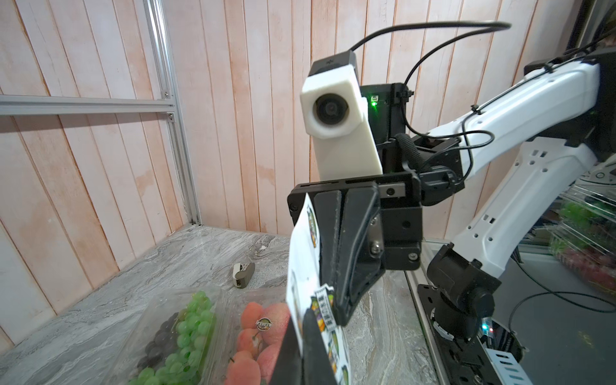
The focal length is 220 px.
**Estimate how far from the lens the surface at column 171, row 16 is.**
approximately 61.7 centimeters

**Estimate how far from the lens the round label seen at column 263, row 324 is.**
approximately 32.5 centimeters

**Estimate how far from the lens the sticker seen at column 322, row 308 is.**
approximately 9.0 centimeters

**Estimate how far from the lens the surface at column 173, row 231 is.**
approximately 74.0 centimeters

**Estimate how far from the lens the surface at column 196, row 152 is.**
approximately 73.7 centimeters

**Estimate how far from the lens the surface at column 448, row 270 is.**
approximately 35.8 centimeters

